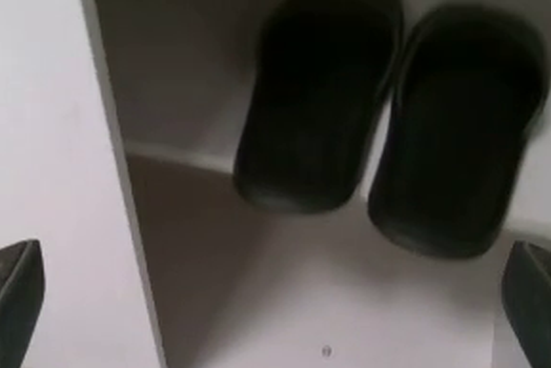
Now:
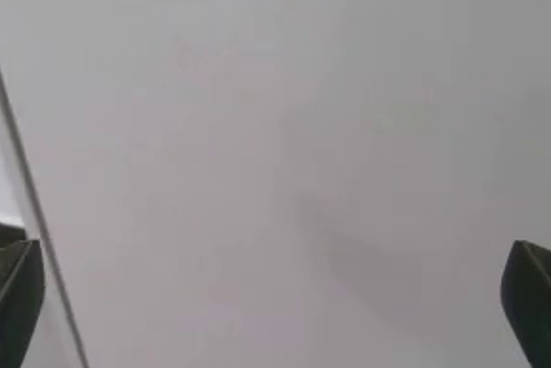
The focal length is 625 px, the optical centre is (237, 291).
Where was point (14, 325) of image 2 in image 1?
on the gripper
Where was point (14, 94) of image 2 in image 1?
out of view
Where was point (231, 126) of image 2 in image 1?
out of view
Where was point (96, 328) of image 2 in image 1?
out of view
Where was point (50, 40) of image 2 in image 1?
out of view
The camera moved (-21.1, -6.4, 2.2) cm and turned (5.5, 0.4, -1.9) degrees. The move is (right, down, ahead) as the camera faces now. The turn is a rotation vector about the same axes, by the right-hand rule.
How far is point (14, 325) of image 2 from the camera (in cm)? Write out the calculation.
Match in image 1: it moves with the camera, so can't triangulate
Depth by eye ≈ 11.2 cm
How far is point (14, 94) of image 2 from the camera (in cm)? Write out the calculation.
Match in image 1: out of view, so can't triangulate
Depth by eye ≈ 28.5 cm
